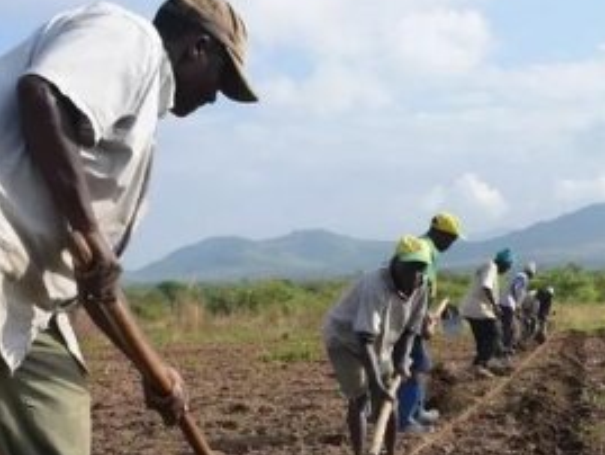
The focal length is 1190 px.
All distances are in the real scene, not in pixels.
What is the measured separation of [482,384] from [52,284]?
11.0m

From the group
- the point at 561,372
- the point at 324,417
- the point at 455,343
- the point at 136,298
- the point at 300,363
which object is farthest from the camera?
the point at 136,298

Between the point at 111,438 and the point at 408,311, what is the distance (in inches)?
150

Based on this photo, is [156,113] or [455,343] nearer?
[156,113]

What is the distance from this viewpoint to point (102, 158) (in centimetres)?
347

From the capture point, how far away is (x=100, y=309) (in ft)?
11.7

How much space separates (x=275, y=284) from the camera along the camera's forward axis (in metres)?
41.4

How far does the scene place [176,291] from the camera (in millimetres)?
40443

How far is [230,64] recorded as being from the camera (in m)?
3.78

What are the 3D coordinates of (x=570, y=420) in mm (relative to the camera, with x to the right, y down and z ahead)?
(2234, 1607, 9761)

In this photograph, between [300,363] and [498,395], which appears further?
[300,363]

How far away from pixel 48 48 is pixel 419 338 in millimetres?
6287

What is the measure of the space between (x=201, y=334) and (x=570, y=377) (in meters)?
20.4

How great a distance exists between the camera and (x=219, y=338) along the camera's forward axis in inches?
1240

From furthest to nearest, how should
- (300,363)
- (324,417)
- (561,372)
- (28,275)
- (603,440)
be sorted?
(300,363) → (561,372) → (324,417) → (603,440) → (28,275)

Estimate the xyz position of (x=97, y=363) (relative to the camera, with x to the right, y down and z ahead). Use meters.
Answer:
(-3.62, 2.46, 22.01)

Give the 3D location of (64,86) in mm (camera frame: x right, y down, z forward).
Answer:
(-593, -349, 3200)

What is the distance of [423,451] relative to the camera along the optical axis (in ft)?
26.7

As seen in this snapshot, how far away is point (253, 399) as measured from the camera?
13.9m

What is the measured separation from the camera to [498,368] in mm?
16541

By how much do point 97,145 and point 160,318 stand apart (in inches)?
1309

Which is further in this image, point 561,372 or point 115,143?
point 561,372

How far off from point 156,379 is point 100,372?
1635 cm
